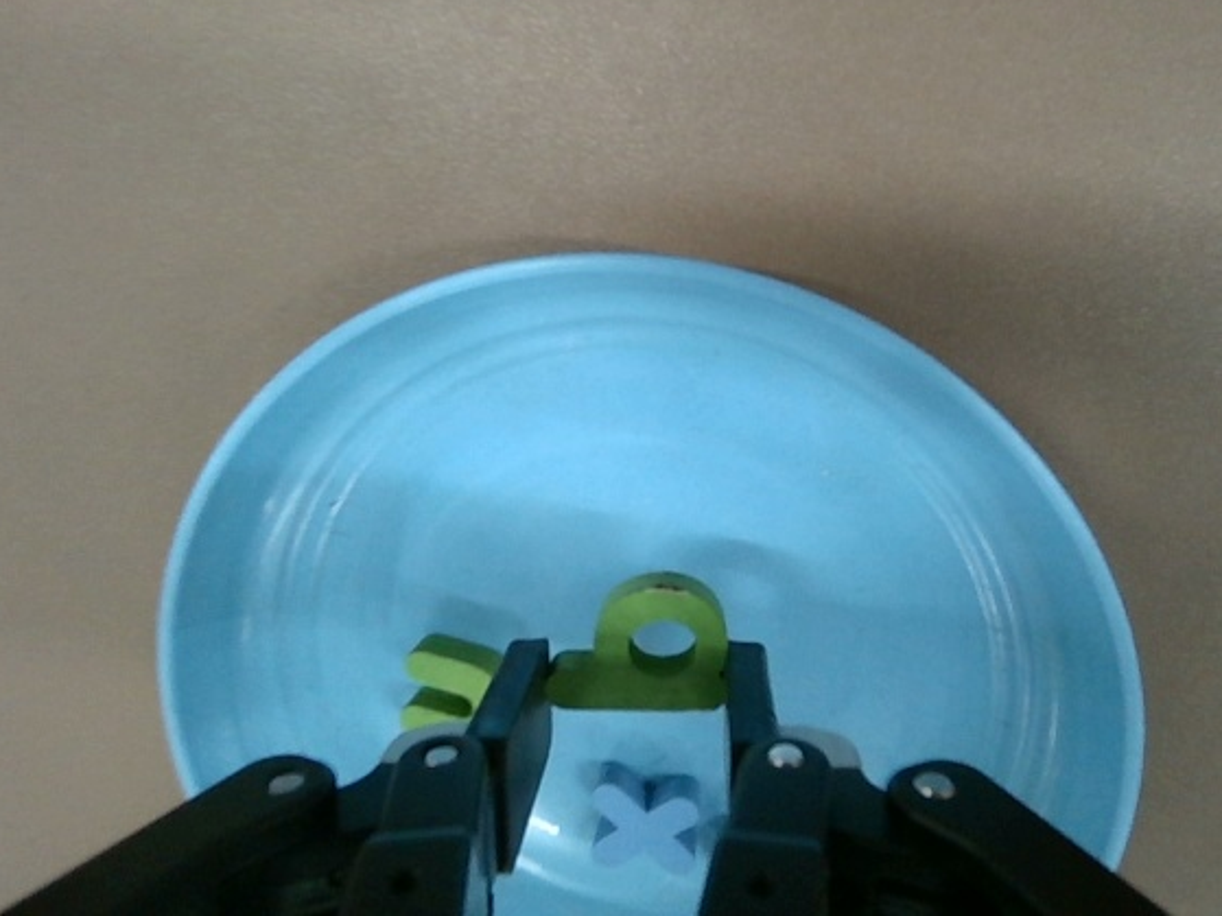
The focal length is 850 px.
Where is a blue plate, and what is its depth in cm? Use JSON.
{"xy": [521, 436], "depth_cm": 18.1}
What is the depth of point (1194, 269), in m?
0.162
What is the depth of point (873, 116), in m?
0.162
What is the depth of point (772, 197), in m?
0.167
